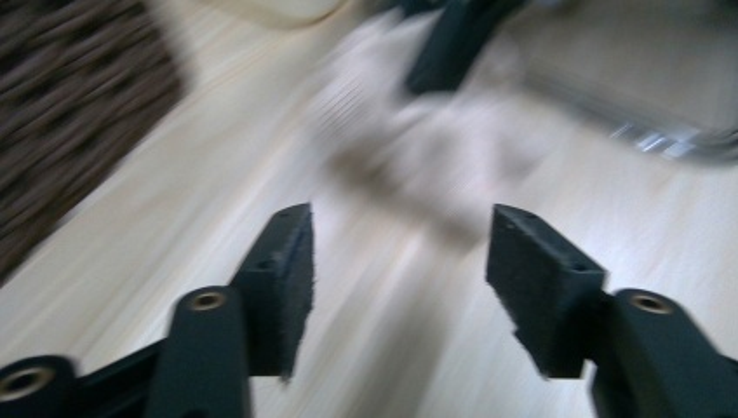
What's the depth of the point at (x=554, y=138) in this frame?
16.6 centimeters.

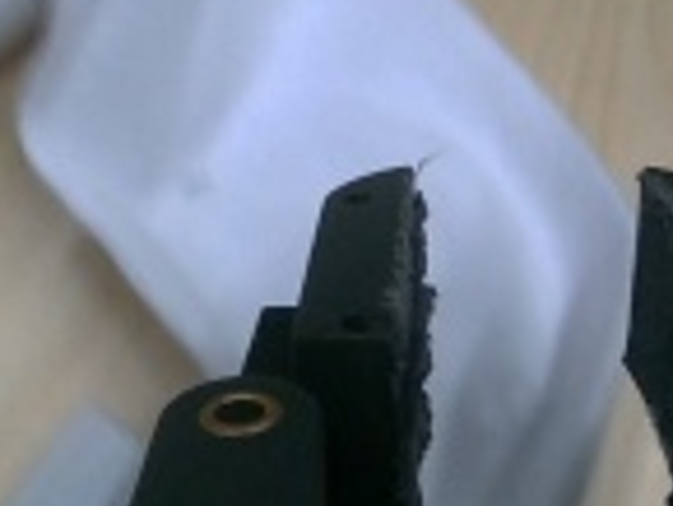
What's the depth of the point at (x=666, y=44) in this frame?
17.6 centimeters.

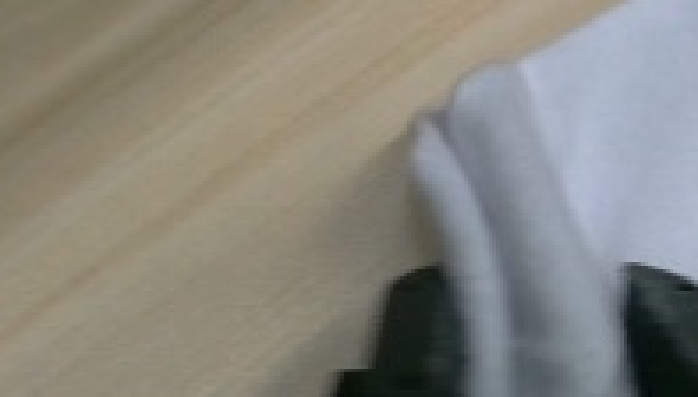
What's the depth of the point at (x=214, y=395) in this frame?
11.4 centimeters.

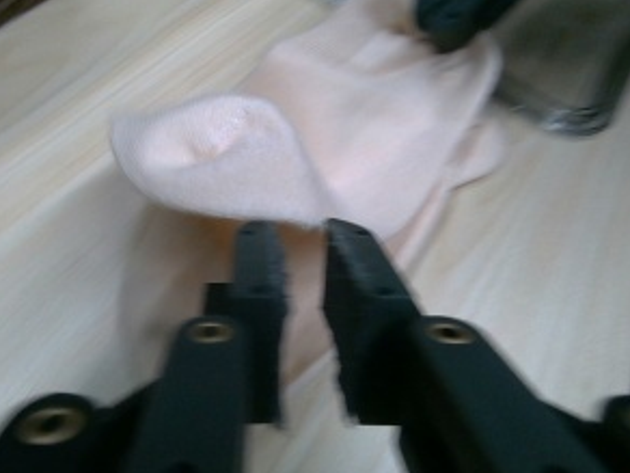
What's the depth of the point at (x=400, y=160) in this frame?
17.9 centimeters.

